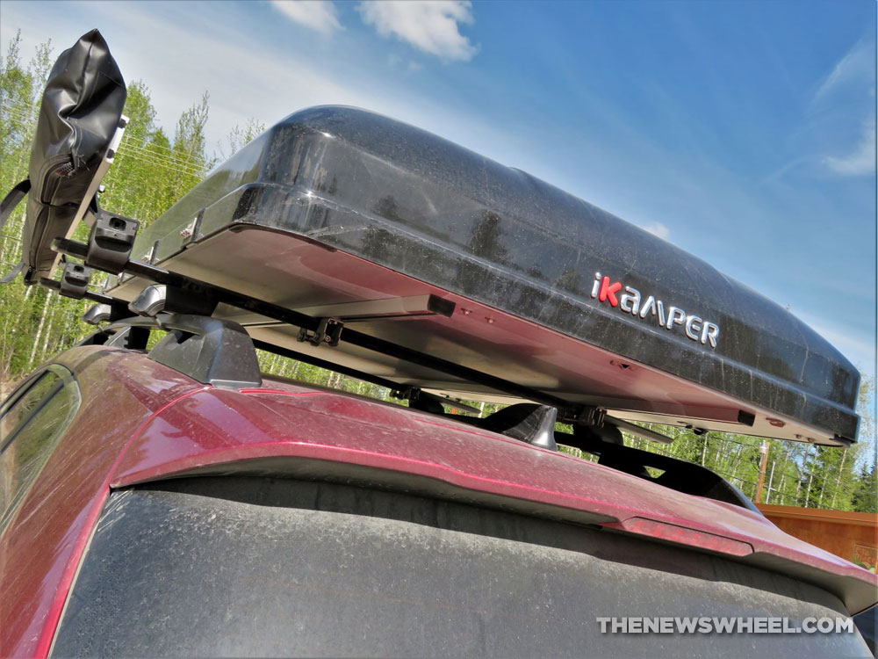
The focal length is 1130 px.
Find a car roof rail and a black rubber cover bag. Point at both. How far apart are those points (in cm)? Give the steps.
Car roof rail: pixel (190, 347), depth ≈ 203.7 cm
Black rubber cover bag: pixel (68, 144), depth ≈ 193.4 cm
Difference across the image ≈ 39.3 cm
Depth difference = 203.7 - 193.4 = 10.3 cm
Distance = √(difference across the image² + depth difference²) = √(39.3² + 10.3²) = 40.6 cm
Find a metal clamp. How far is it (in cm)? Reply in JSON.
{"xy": [111, 242], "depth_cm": 214.4}
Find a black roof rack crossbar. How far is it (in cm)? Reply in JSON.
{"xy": [315, 326], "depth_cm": 265.1}
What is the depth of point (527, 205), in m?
2.12
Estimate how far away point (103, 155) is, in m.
1.98
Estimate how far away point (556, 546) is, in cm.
173.7
